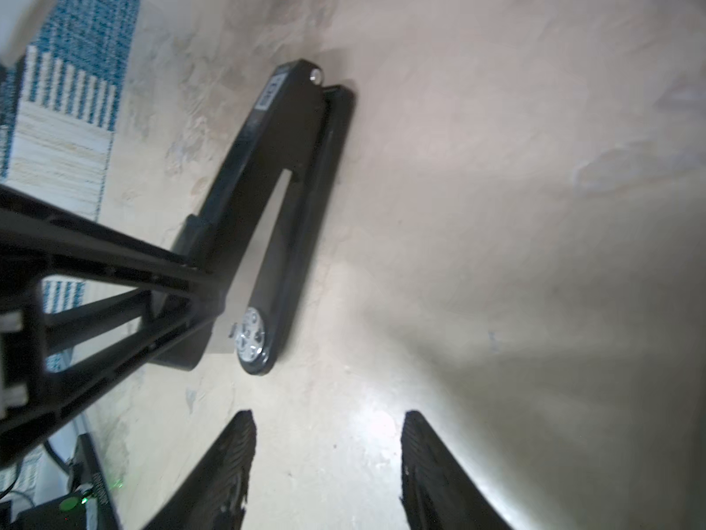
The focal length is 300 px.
Query: What's the camera depth reading for the round silver plate near x=250, y=341 (m)?
Result: 0.168
Query: The black stapler near x=303, y=183 — depth (m)?
Result: 0.153
Query: From where this photo was taken, how far away is pixel x=61, y=407 (m)?
Result: 0.089
